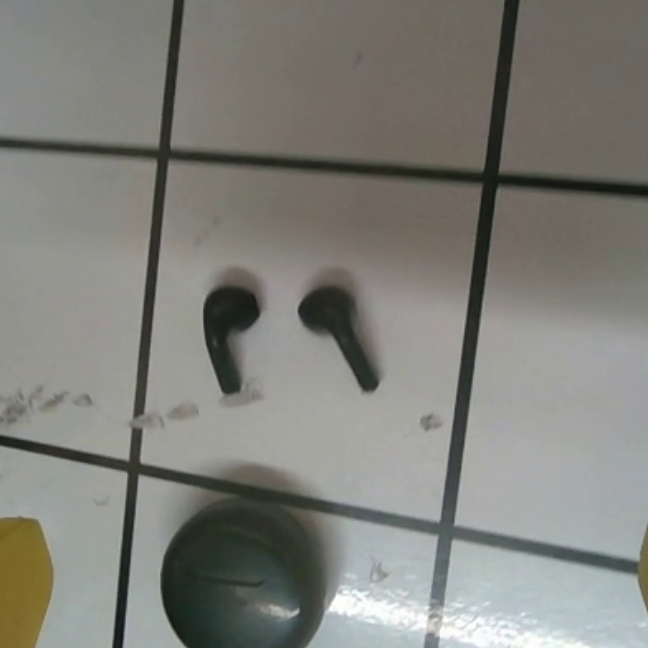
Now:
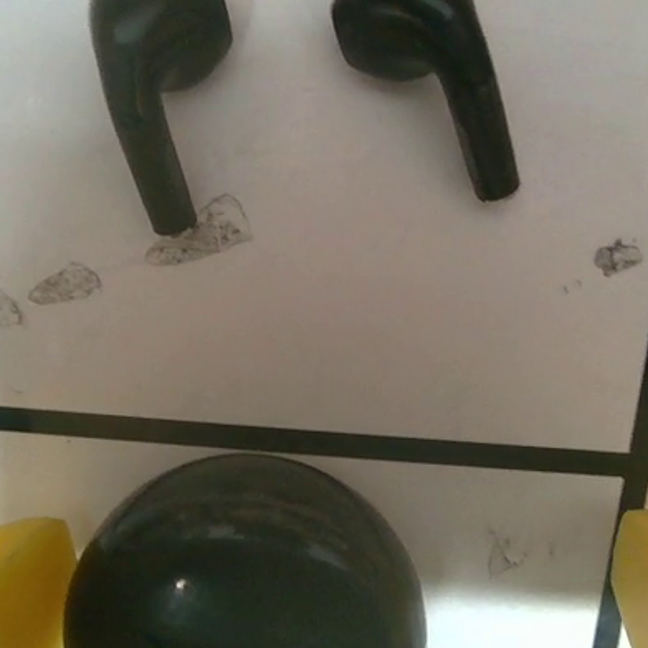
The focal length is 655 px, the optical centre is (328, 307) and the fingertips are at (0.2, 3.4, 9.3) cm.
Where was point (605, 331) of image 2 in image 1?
[426, 457]
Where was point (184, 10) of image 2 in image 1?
[239, 306]
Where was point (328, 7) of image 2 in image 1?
[299, 302]
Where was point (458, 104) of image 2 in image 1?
[342, 352]
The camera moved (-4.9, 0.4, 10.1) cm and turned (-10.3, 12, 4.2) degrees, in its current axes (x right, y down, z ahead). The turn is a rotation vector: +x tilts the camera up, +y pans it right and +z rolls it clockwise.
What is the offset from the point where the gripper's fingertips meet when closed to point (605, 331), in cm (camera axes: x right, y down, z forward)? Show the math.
Match in image 1: (426, 457)
Lens distortion: small
With the camera's turn undone = (426, 457) rotated by (10.3, -12, -4.2) degrees = (293, 333)
Disparity in x = 293 - 605 = -312 px
Pixels from centre = 293 - 328 = -35 px
Depth = (focal length · move right - pixels from centre · move ahead) / disparity = (655 · (-4.9) - (-35) · 10.1) / (-312) = (-3209.5 - (-353.5)) / (-312) = -2856 / (-312) = 9.2 cm
Right of the camera = (x - centre x) · depth / focal length = (605 - 328) · 9.2 / 655 = 3.9 cm
Down from the camera = (y - centre y) · depth / focal length = (331 - 307) · 9.2 / 655 = 0.3 cm
From the fingertips = (right, down, depth) - fingertips = (3.9, 0.3, 9.2) - (0.2, 3.4, 9.3) = (3.7, -3.1, -0.1) cm
Between the fingers? no
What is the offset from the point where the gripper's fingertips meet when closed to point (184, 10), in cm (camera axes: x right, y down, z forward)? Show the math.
Match in image 1: (239, 306)
Lens distortion: small
With the camera's turn undone = (239, 306) rotated by (10.3, -12, -4.2) degrees = (86, 196)
Disparity in y = 196 - 10 = 186 px
Pixels from centre = 196 - 307 = -111 px
Depth = (focal length · move down - pixels from centre · move ahead) / disparity = (655 · 0.4 - (-111) · 10.1) / 186 = (262 - (-1121.1)) / 186 = 1383.1 / 186 = 7.4 cm
Right of the camera = (x - centre x) · depth / focal length = (184 - 328) · 7.4 / 655 = -1.6 cm
Down from the camera = (y - centre y) · depth / focal length = (10 - 307) · 7.4 / 655 = -3.4 cm
From the fingertips = (right, down, depth) - fingertips = (-1.6, -3.4, 7.4) - (0.2, 3.4, 9.3) = (-1.8, -6.8, -1.9) cm
Between the fingers? no
